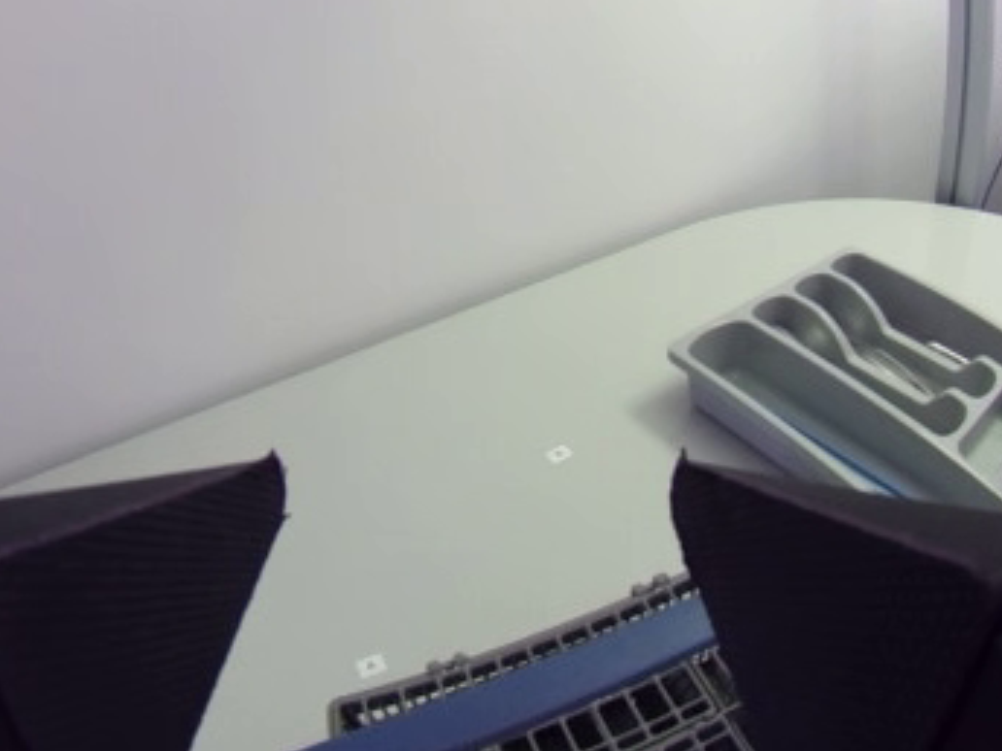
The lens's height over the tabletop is 0.386 m.
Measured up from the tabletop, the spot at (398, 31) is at 0.320 m.
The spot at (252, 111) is 0.282 m above the tabletop.
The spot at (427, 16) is 0.329 m above the tabletop.
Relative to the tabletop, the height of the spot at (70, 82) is 0.368 m.
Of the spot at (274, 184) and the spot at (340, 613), the spot at (274, 184) is higher.
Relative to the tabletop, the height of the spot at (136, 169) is 0.266 m.
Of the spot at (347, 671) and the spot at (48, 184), the spot at (347, 671) is lower.
